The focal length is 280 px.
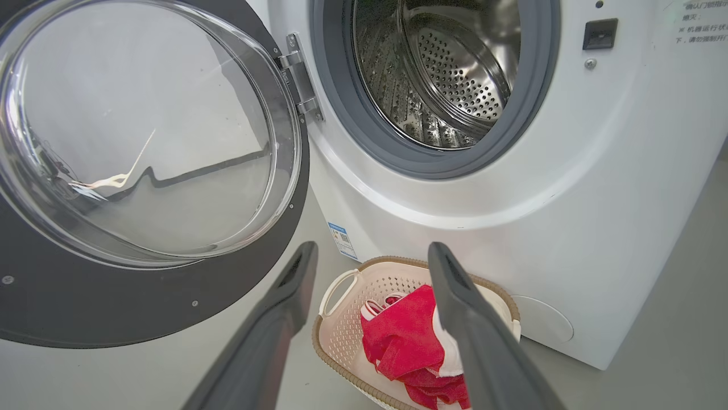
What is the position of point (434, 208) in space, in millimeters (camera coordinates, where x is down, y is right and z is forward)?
(9, 121, 467)

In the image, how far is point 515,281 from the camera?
41.6 cm

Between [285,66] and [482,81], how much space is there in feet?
1.529

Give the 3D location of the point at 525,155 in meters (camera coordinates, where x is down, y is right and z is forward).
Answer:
(-0.056, 0.191, 0.324)

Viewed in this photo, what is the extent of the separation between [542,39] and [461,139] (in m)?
0.441

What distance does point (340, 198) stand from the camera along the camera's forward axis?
608 mm

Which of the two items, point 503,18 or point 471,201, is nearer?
point 471,201

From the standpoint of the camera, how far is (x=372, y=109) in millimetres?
522

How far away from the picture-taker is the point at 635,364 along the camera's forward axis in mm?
412

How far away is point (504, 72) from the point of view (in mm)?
626

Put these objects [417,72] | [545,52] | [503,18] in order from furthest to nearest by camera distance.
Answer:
1. [417,72]
2. [503,18]
3. [545,52]

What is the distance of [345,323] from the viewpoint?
51.1cm

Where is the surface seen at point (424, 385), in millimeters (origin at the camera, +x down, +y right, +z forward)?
(271, 91, 409)

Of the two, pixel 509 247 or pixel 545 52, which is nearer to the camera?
pixel 545 52

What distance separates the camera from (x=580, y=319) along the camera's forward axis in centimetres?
37.5

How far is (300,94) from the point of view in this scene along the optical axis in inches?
19.78

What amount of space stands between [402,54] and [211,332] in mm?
831

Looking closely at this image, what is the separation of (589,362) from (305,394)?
0.477m

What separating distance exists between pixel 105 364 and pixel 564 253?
101.5 cm

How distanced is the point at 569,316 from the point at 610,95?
0.305m

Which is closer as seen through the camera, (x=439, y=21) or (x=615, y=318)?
(x=615, y=318)

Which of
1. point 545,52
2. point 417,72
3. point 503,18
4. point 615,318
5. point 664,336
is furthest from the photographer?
point 417,72

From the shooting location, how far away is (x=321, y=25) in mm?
414
